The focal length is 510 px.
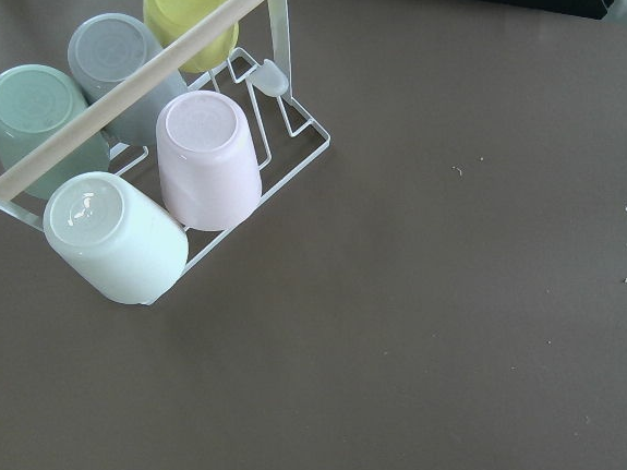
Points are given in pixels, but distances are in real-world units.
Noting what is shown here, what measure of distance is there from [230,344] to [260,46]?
0.294 m

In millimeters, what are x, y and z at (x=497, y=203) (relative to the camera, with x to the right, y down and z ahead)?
(176, -30, 484)

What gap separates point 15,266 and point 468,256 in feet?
1.347

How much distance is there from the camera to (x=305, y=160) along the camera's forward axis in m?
0.478

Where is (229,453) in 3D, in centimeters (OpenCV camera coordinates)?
(-7.0, 18.3, 42.9)

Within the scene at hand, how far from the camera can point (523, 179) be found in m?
0.490

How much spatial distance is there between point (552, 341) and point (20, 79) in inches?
18.37

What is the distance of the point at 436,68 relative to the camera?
512 millimetres

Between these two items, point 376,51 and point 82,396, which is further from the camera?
point 376,51

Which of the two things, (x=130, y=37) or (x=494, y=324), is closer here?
(x=130, y=37)

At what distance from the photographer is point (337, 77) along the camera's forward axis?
506mm

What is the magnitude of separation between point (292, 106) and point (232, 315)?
210 mm

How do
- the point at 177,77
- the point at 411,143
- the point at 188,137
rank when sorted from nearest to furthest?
1. the point at 188,137
2. the point at 177,77
3. the point at 411,143

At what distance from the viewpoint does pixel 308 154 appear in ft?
1.597

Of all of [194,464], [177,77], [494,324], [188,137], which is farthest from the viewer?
[494,324]

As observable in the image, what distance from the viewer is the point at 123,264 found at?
1.037ft

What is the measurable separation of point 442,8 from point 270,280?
13.21 inches

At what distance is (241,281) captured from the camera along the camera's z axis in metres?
0.460

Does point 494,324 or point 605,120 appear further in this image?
point 605,120

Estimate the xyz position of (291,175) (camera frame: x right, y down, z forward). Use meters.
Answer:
(-0.021, -0.057, 0.479)

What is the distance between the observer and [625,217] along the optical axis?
0.485 meters

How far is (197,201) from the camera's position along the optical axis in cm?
34.5

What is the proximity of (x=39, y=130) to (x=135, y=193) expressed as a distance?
7.1 centimetres
